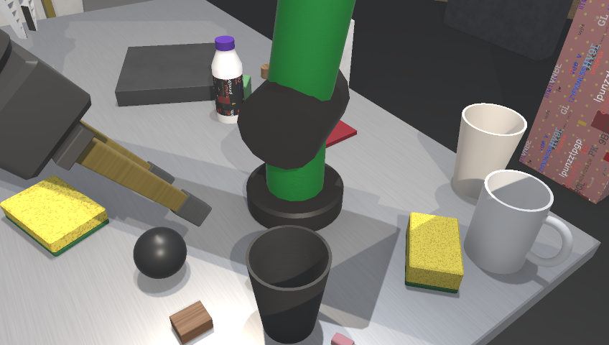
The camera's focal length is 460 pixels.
Query: how far away is the sponge at pixel (54,214) from the camera in this shot
Result: approx. 0.554 m
Query: How much distance separates the camera from the cup at pixel (484,145)?
Result: approx. 0.571 m
Query: From the camera, how far is the block at pixel (191,322)?
Result: approx. 0.451 m
Query: Determine whether point (498,172) is located at a distance greater than 0.87 m from the camera. (Y/N)
Result: N
Query: What is the true 3D distance from the block at pixel (191,322) to the sponge at pixel (54,214)?
Result: approx. 0.238 m
Query: How far does point (378,273) lie from the point of view of this shot?
Result: approx. 0.524 m
Query: which is deeper point (579,326) or point (81,321)
Result: point (579,326)
Query: What's the distance to point (185,295) from the camera position?
Result: approx. 0.495 m
